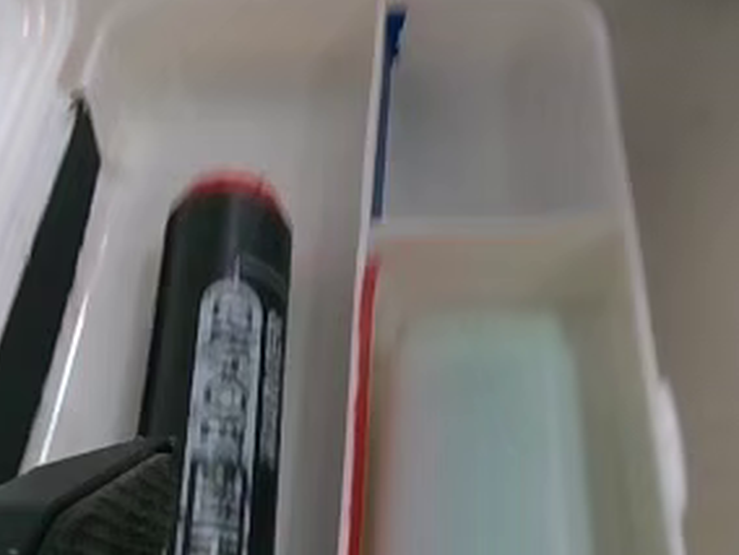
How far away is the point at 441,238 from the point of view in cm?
15.6

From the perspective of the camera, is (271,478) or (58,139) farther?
(58,139)

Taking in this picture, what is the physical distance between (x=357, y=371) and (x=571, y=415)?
3.0cm

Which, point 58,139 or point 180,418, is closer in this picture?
point 180,418

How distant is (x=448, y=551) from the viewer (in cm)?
12.5

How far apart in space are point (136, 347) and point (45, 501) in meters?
0.080

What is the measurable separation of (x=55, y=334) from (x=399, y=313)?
0.051 m

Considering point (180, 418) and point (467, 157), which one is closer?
point (180, 418)

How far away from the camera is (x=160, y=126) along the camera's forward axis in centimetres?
18.8

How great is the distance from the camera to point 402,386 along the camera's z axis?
14.3cm

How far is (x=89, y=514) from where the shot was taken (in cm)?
8.1

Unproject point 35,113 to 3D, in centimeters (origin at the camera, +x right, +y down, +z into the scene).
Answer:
(-5.3, -2.6, 17.4)

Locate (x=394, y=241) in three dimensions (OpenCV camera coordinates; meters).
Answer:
(0.004, -0.005, 0.157)

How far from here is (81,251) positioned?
171mm

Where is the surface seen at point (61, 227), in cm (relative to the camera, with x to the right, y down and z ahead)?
(-4.7, -0.7, 16.6)

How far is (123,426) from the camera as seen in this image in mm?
148

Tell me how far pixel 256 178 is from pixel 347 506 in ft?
0.184

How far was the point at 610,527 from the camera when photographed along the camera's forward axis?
5.12 inches

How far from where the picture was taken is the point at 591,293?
0.156 metres
